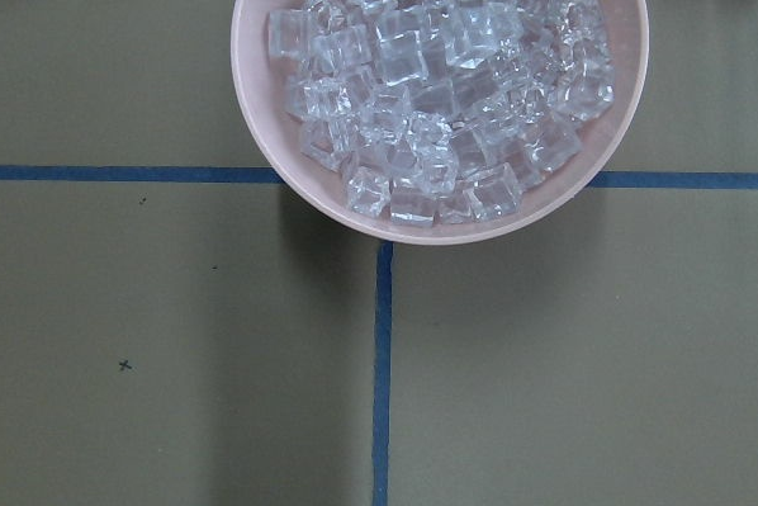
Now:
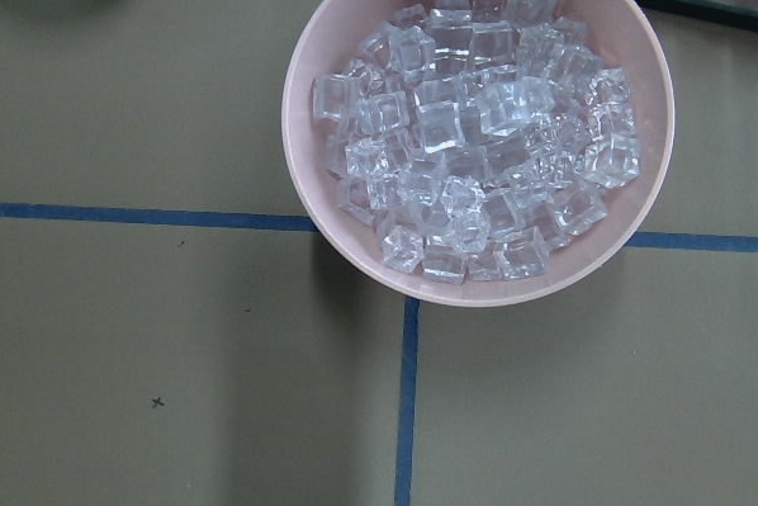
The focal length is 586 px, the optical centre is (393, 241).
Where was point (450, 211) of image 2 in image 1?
[415, 148]
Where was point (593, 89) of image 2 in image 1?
[565, 15]
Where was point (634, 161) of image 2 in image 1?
[608, 89]
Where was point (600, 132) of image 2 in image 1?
[572, 60]
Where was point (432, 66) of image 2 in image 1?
out of view
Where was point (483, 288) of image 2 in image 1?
[454, 229]
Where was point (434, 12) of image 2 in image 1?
out of view
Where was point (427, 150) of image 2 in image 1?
[389, 84]
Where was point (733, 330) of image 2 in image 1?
[719, 270]
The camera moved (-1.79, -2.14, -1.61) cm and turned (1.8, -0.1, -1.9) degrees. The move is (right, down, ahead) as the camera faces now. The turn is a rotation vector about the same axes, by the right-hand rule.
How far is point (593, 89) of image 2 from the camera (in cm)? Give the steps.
Match in image 1: (565, 15)
Lens distortion: small
With the camera's turn undone = (565, 15) rotated by (-1.8, 0.1, 1.9) degrees = (571, 42)
Parallax in y = 42 - 89 = -47 px
Pixels from centre = 42 - 241 = -199 px
Depth = (focal length * move down - pixels from centre * move ahead) / parallax = (586 * (-2.14) - (-199) * (-1.61)) / (-47) = (-1254.04 - 320.39) / (-47) = -1574.43 / (-47) = 33.5 cm
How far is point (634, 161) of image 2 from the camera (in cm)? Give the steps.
Match in image 1: (608, 89)
Lens distortion: small
With the camera's turn undone = (608, 89) rotated by (-1.8, 0.1, 1.9) degrees = (612, 116)
Parallax in y = 116 - 161 = -45 px
Pixels from centre = 116 - 241 = -125 px
Depth = (focal length * move down - pixels from centre * move ahead) / parallax = (586 * (-2.14) - (-125) * (-1.61)) / (-45) = (-1254.04 - 201.25) / (-45) = -1455.29 / (-45) = 32.3 cm
